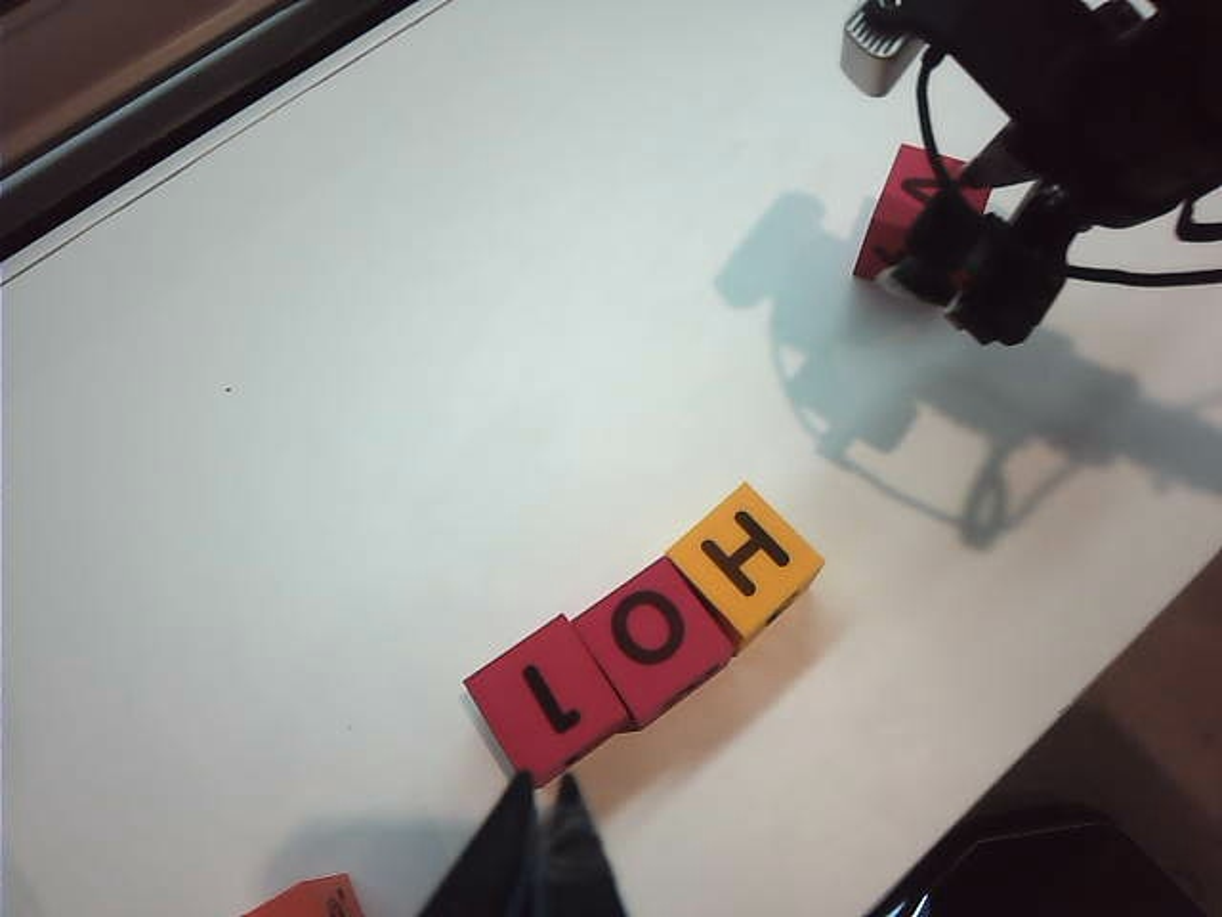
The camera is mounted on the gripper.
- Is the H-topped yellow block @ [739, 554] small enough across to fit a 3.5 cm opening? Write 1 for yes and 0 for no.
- 0
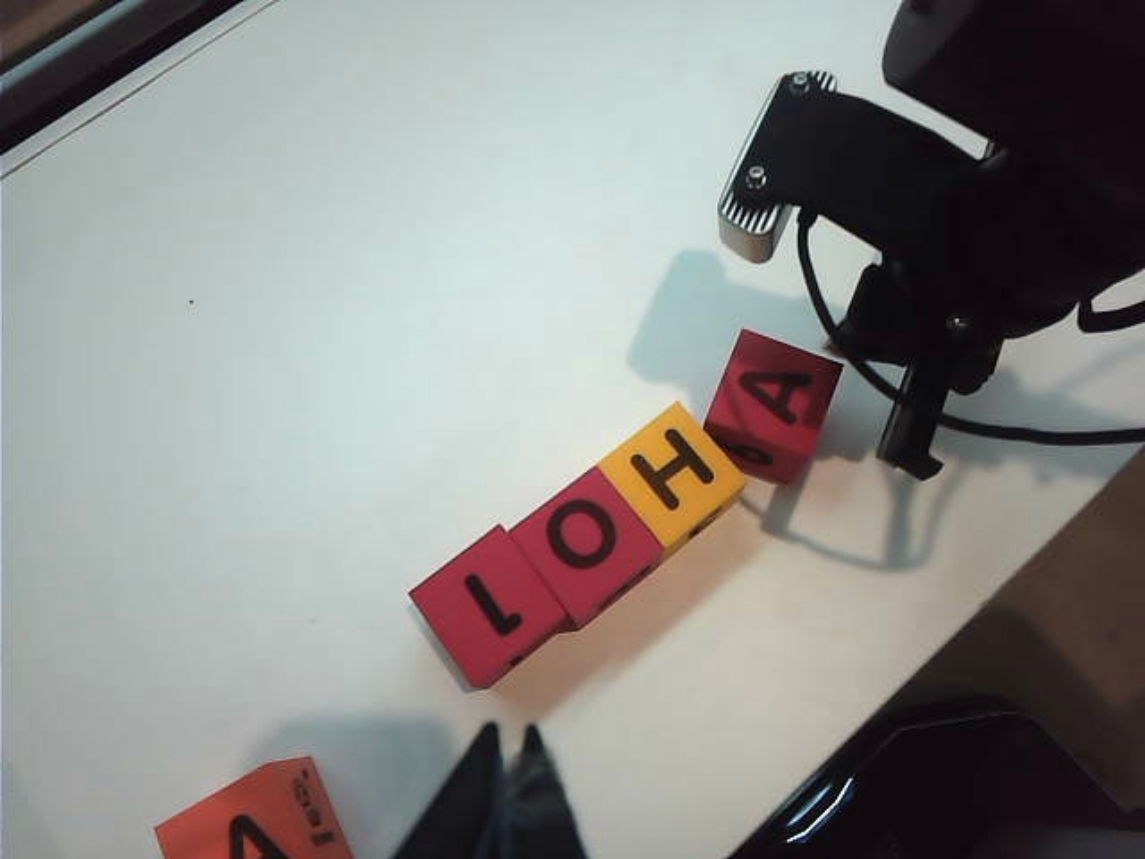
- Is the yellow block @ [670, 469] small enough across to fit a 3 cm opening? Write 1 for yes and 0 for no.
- 0
